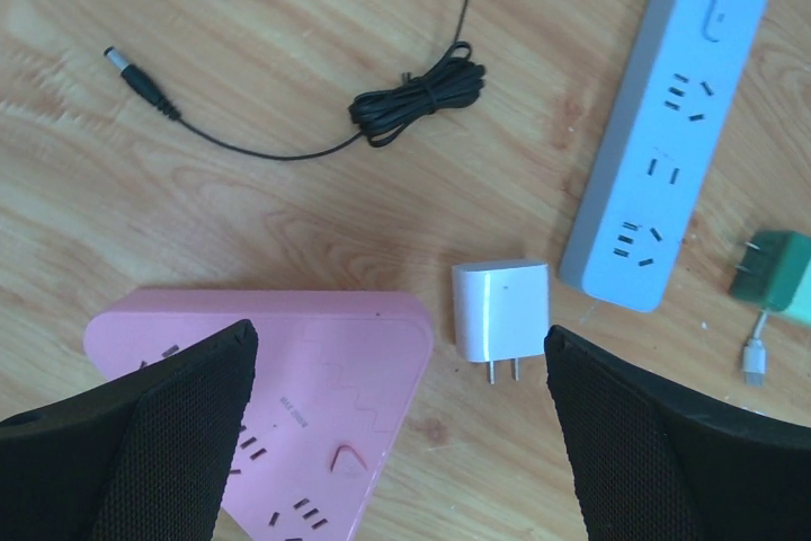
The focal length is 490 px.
Input: Does a tool sliding straight from the white plug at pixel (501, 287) to the pink power strip move toward the image's left edge?
Output: yes
Input: Suppose the pink power strip gets towed away from the white plug. Which side of the pink power strip is at the front, right or left?
Output: left
